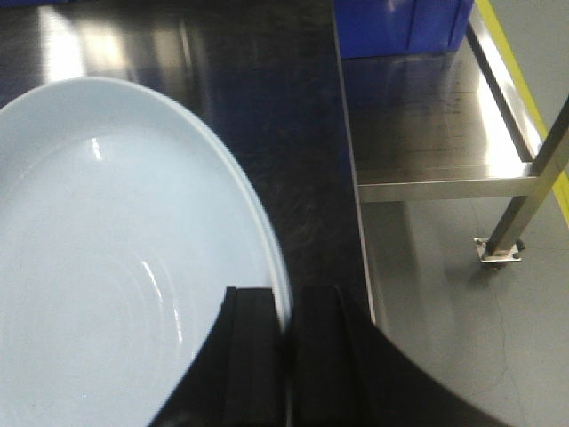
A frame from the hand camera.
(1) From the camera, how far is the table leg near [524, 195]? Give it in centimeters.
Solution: It's roughly 83.8 cm from the lens.
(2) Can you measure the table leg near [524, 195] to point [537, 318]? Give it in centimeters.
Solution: Approximately 38.0 cm.
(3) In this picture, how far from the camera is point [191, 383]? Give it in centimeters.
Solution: The depth is 7.9 cm.
